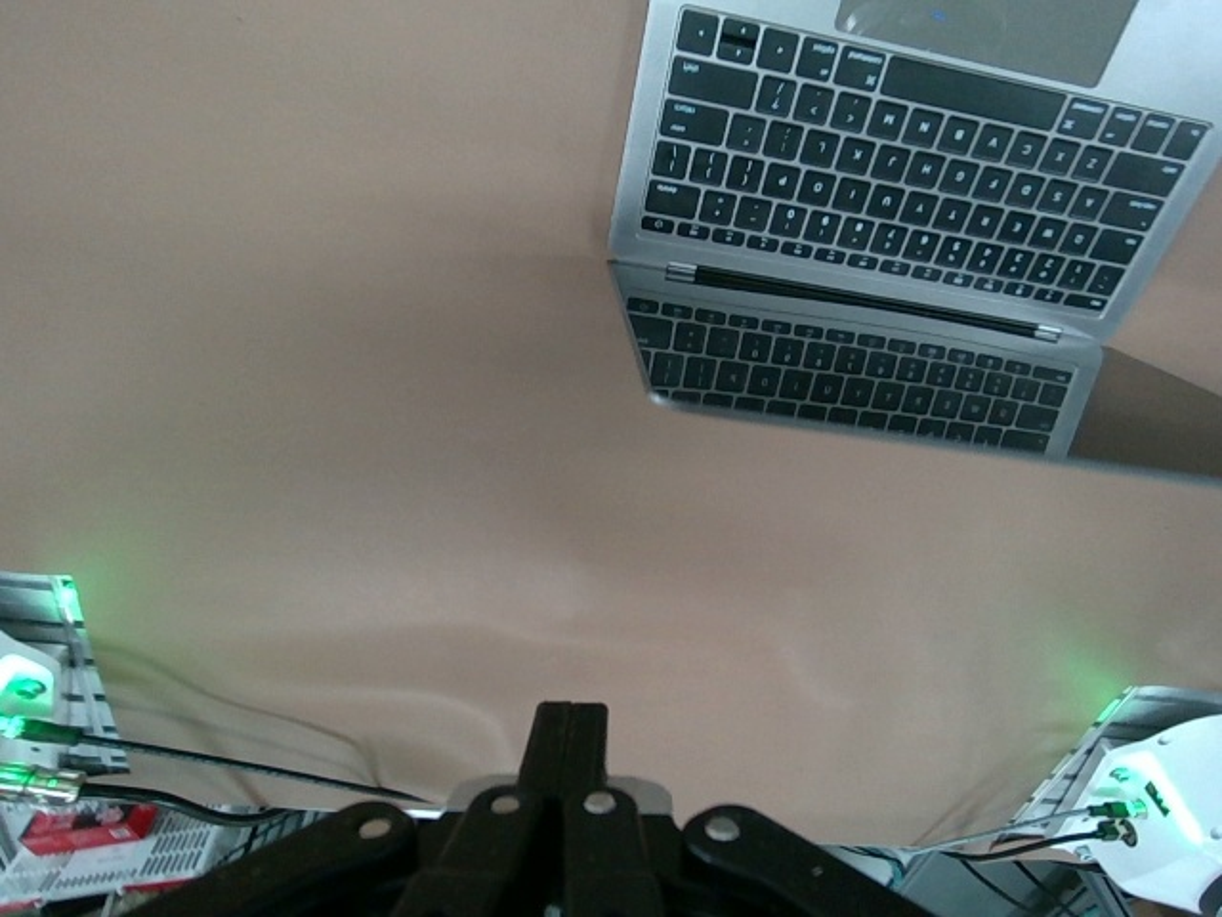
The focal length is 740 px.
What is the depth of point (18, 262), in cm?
37.3
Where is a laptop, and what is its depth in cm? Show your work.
Location: (898, 211)
Endpoints: (611, 228), (1177, 228)
Span in pixels = 1177 - 611 = 566 px
Real span ≈ 30.6 cm
Distance = focal length * real span / span in pixels = 740 * 30.6 / 566 = 40.0 cm
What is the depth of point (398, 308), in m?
0.399
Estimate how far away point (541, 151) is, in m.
0.360
